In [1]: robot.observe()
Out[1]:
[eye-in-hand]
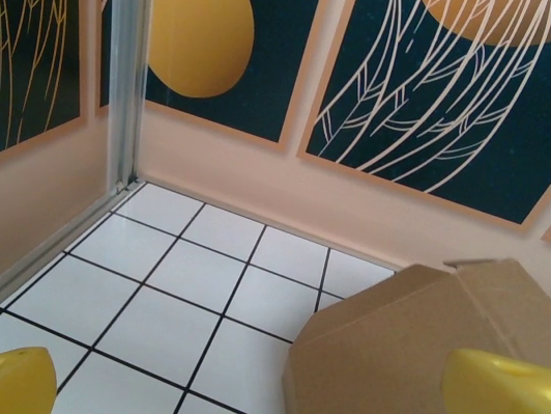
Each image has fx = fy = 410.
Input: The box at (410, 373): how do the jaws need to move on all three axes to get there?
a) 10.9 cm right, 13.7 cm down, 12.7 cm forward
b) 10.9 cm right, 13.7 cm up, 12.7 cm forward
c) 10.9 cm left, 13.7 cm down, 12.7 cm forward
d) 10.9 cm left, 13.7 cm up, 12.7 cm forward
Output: a
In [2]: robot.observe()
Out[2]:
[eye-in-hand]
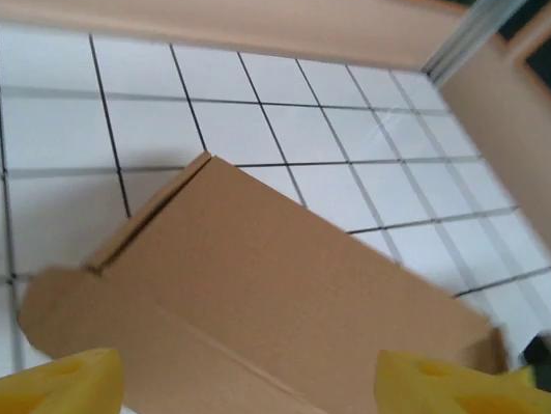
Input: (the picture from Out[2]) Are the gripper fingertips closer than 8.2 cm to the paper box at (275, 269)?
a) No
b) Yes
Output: a
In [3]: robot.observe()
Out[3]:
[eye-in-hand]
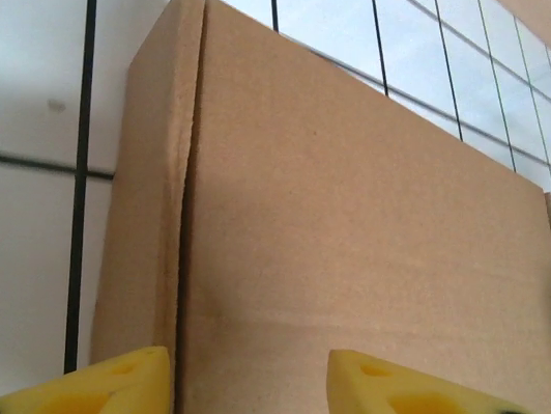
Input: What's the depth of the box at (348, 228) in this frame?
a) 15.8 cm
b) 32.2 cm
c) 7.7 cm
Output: a
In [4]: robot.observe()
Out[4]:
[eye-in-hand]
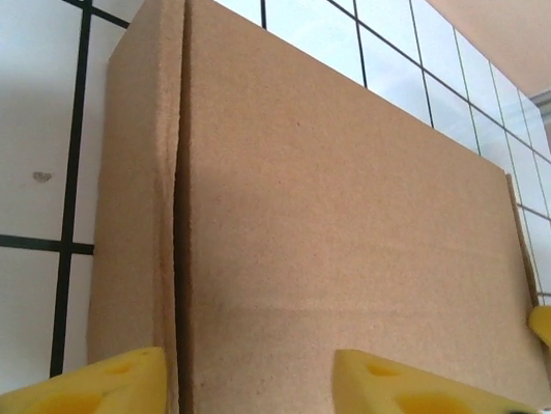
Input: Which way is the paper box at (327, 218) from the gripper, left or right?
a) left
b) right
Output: b
